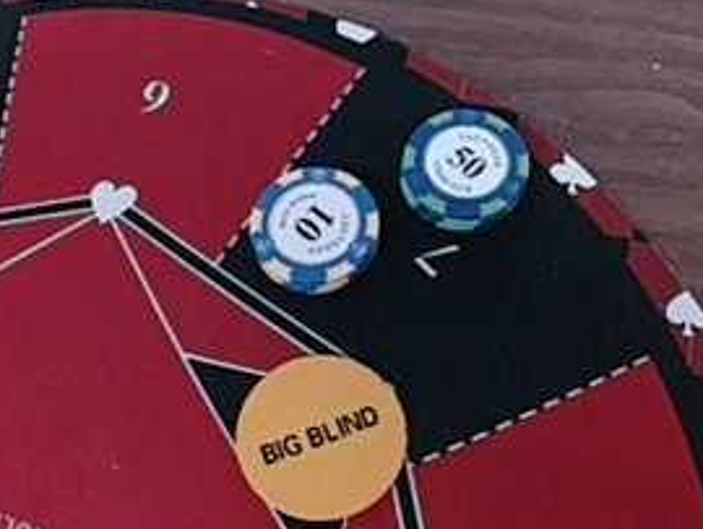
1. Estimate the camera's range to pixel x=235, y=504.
about 246 mm
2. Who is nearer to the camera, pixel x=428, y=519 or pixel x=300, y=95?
pixel x=428, y=519
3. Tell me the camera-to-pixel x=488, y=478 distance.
about 244 mm
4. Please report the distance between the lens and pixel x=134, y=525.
about 245 mm
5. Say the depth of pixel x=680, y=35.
about 307 mm
